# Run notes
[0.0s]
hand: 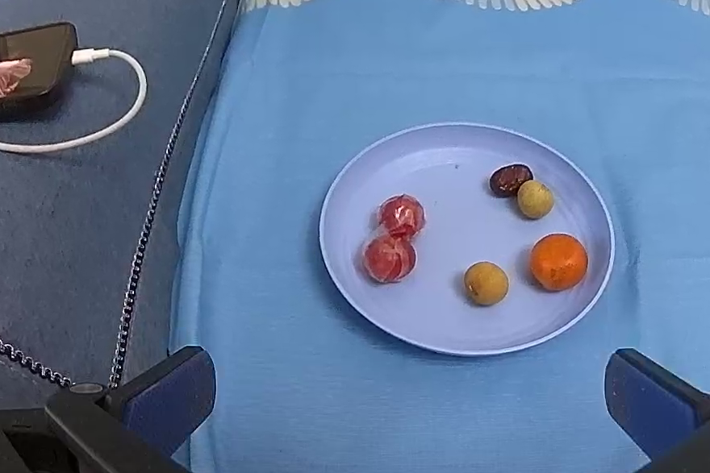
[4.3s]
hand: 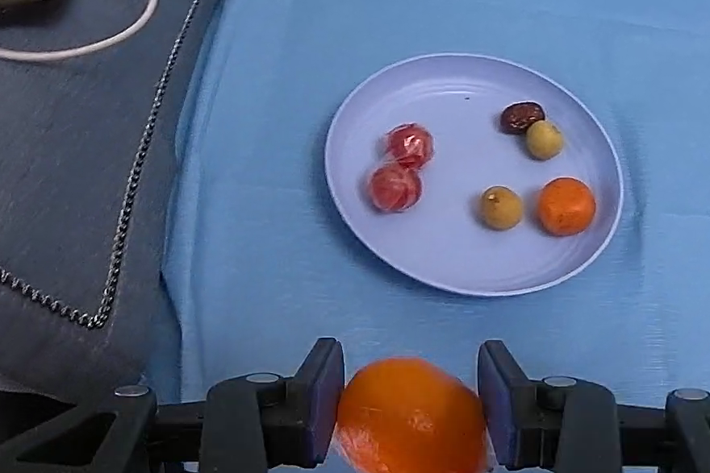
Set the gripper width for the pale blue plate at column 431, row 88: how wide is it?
My estimate is 19.7 centimetres.

